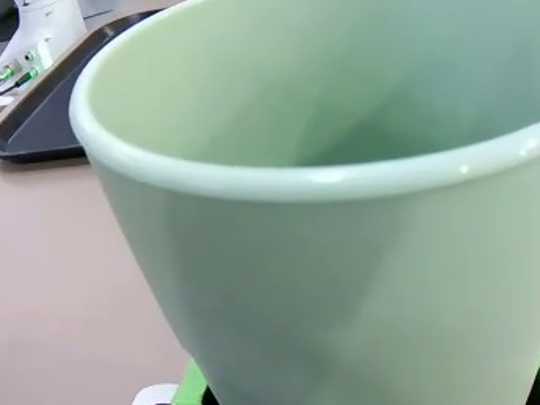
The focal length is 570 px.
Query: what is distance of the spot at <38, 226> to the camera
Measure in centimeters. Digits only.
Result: 35.2
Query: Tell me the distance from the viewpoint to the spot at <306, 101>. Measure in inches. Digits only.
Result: 4.7
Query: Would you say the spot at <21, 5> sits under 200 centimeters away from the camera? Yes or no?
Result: yes
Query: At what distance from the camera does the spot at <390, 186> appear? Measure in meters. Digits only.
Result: 0.050
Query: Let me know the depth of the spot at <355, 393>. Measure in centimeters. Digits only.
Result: 7.1
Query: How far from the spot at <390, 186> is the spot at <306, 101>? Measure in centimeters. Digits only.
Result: 7.2
